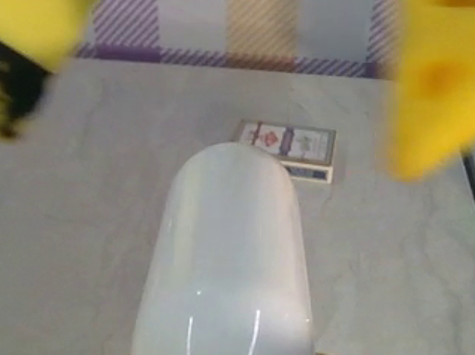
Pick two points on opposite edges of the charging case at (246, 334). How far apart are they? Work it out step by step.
True size ≈ 2.0 cm
Opposite edges: (133, 334), (314, 334)
Size in pixels = 314 − 133 = 181 px
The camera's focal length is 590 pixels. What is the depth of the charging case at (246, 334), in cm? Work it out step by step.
Depth = focal length × true size ÷ size in pixels = 590 × 2.0 ÷ 181 = 6.5 cm
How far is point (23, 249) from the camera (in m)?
0.427
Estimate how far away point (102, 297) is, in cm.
38.8
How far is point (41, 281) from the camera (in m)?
0.400
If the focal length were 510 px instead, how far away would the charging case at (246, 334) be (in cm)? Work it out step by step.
Depth = focal length × true size ÷ size in pixels = 510 × 2.0 ÷ 181 = 5.6 cm
